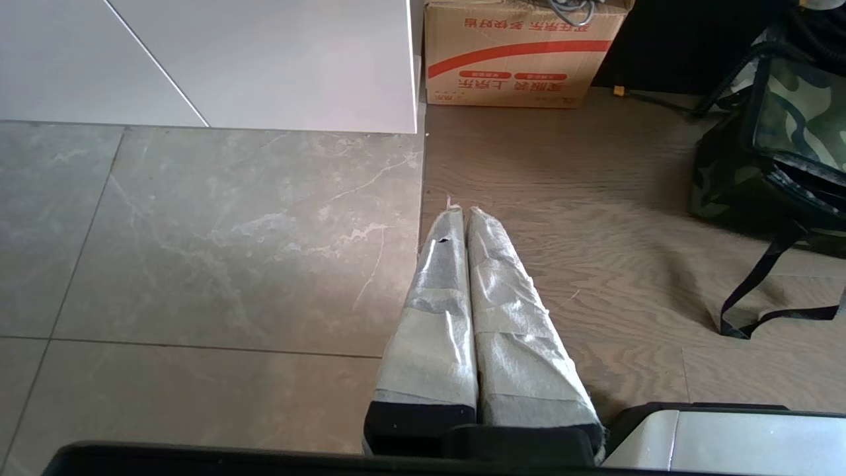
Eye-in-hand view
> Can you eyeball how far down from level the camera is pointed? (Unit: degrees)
around 69 degrees
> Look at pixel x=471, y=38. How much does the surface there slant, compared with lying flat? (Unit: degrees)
around 88 degrees
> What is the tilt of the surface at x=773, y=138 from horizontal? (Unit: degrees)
around 5 degrees
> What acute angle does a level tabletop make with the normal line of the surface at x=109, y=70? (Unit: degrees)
around 0 degrees
